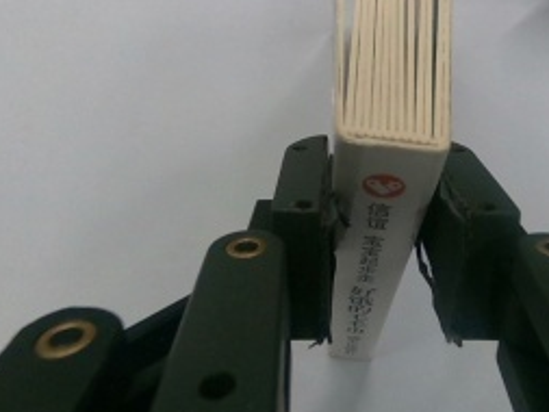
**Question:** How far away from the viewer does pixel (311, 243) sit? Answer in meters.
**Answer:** 0.083 meters

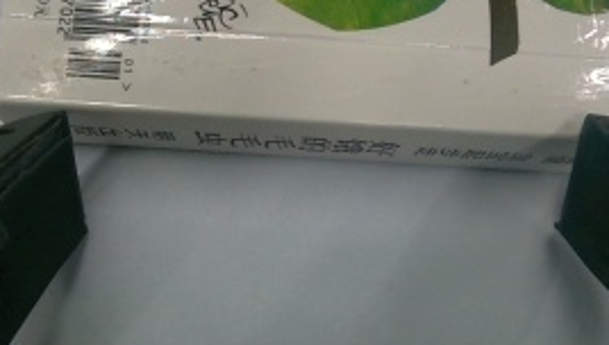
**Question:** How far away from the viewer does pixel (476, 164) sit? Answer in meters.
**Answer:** 0.101 meters

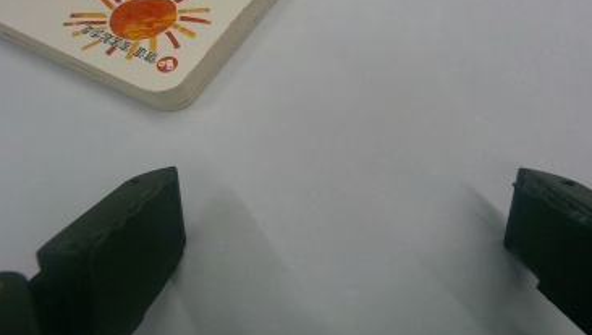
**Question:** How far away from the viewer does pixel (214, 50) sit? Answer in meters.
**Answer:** 0.119 meters

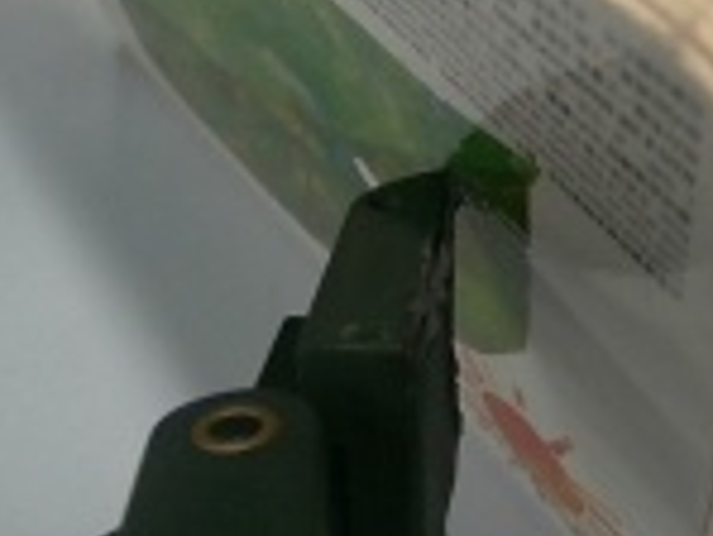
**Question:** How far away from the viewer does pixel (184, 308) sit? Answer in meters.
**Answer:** 0.209 meters

